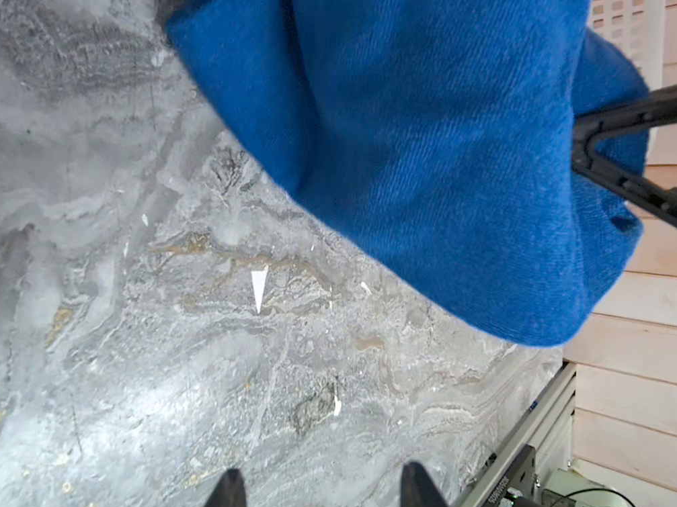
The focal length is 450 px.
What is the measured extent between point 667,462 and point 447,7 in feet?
2.553

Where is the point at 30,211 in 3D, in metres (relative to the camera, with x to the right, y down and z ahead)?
(-0.093, -0.012, 0.133)

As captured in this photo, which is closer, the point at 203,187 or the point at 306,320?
the point at 203,187

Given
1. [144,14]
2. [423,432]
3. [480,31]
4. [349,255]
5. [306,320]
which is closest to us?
[480,31]

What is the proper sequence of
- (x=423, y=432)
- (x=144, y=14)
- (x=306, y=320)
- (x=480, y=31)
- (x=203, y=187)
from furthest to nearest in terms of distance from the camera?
(x=423, y=432), (x=306, y=320), (x=203, y=187), (x=144, y=14), (x=480, y=31)

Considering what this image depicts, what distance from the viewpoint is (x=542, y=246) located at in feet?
0.478

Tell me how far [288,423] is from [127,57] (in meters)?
0.171

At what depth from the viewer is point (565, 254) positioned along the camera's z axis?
150 millimetres

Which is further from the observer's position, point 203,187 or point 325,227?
point 325,227

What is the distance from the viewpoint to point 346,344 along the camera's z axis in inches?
10.28

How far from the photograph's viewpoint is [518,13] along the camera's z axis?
12.3 centimetres

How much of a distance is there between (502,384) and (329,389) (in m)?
0.278

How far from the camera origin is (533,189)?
0.453 ft

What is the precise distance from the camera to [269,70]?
177mm

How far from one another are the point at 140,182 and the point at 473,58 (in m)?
0.117

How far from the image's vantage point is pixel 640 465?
27.34 inches

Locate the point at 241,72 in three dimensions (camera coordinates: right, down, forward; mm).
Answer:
(-38, -66, 173)

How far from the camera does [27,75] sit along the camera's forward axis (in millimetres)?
128

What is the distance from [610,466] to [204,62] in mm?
815

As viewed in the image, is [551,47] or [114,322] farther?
[114,322]

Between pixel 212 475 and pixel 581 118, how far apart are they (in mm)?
208

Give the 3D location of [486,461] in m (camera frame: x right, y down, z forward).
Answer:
(0.143, 0.189, 0.456)

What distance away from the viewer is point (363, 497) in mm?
290
